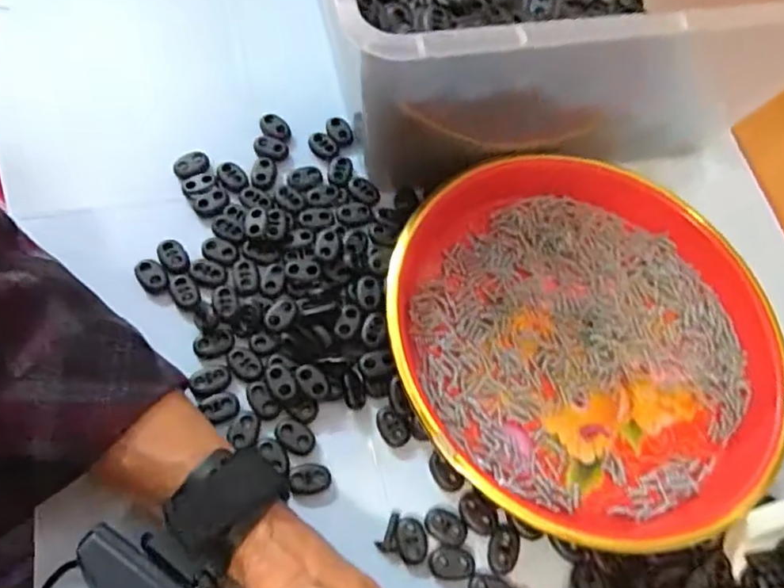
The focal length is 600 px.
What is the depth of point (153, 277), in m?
0.333
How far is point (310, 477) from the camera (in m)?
0.301
